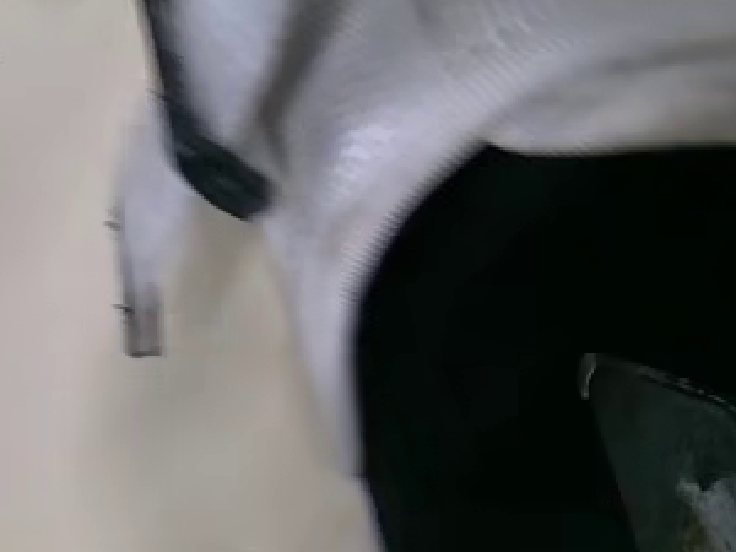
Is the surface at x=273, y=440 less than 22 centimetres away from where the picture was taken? yes
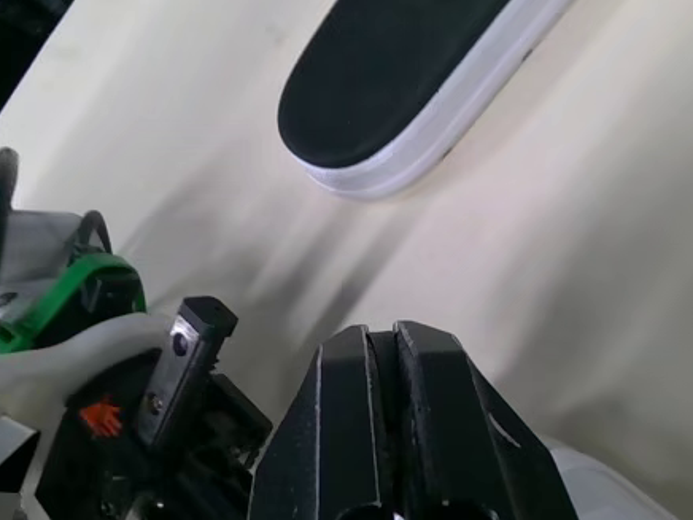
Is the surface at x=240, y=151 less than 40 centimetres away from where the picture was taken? yes
